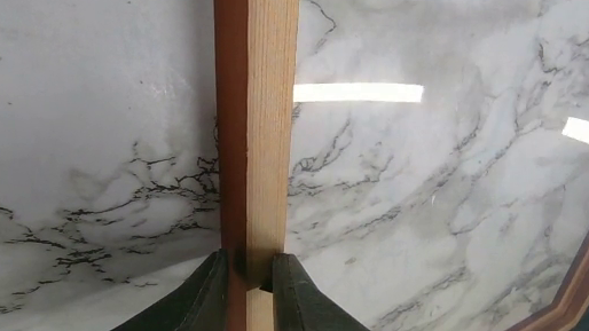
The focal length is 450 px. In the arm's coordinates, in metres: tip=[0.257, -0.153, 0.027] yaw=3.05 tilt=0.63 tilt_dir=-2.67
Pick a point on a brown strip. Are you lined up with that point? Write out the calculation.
Brown strip: pixel (546, 325)
Going straight down, the gripper lands at: (253, 264)
Offset right in the image ≈ 0.302 m
Offset up in the image ≈ -0.209 m
Image right, in the arm's axes = (cos(yaw), sin(yaw)) = (cos(3.05), sin(3.05)) = (-0.996, 0.091)
Image up, in the arm's axes = (-sin(yaw), cos(yaw)) = (-0.091, -0.996)
Move = offset right * image right + offset up * image up = 0.302 * (-0.996, 0.091) + (-0.209) * (-0.091, -0.996) = (-0.282, 0.236) m
Target = tip + move = (0.257, -0.153) + (-0.282, 0.236) = (-0.025, 0.083) m
Length of the move = sqrt((-0.282)^2 + 0.236^2) = 0.368 m
Lined up (within 0.02 m)? 0.368 >= 0.02, so no
